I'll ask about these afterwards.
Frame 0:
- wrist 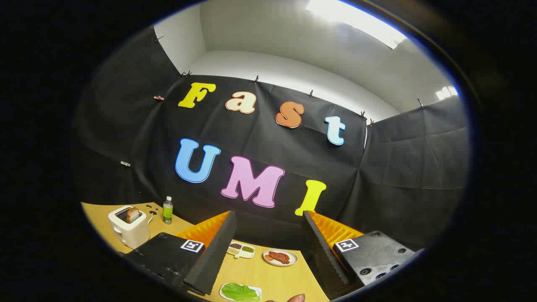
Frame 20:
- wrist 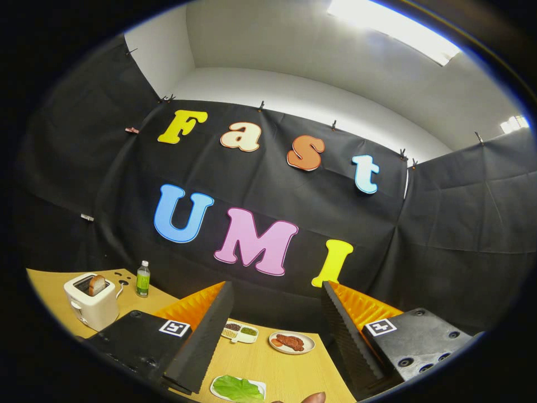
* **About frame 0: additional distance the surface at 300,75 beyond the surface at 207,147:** 51.3cm
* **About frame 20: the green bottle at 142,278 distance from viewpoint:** 59.6cm
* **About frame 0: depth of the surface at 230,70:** 127.6cm
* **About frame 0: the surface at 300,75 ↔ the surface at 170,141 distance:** 159.0cm
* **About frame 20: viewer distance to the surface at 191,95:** 136.4cm
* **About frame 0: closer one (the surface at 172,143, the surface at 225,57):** the surface at 172,143
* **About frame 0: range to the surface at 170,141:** 83.3cm
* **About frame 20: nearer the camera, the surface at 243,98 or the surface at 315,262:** the surface at 315,262
